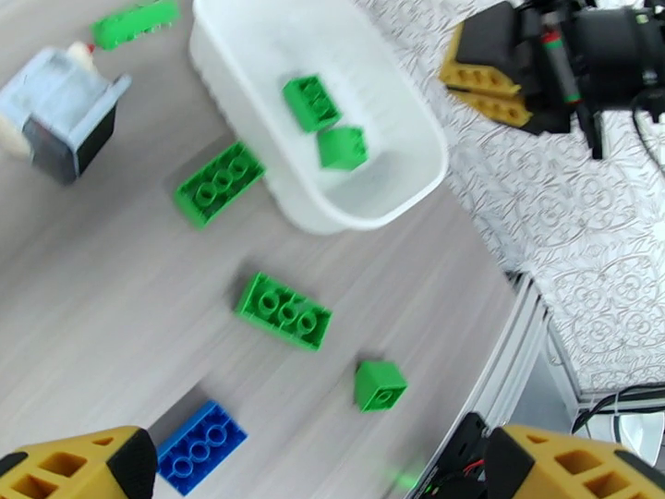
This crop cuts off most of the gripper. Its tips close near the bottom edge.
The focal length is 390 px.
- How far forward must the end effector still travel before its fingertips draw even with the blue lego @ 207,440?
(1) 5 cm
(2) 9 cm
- (2) 9 cm
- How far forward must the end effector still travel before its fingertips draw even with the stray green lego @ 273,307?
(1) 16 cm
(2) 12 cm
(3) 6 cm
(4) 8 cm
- (1) 16 cm
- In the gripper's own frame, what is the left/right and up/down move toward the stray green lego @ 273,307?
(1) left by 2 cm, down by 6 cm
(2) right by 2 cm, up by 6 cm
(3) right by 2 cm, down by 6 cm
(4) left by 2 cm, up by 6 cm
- (1) left by 2 cm, down by 6 cm
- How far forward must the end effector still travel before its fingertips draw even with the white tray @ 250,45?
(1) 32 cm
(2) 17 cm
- (1) 32 cm
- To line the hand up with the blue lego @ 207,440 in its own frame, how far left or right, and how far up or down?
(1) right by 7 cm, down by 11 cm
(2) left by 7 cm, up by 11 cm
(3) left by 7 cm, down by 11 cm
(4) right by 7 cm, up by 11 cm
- (3) left by 7 cm, down by 11 cm
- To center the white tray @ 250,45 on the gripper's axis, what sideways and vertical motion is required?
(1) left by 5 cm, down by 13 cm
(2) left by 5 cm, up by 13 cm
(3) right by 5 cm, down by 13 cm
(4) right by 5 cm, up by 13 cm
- (2) left by 5 cm, up by 13 cm
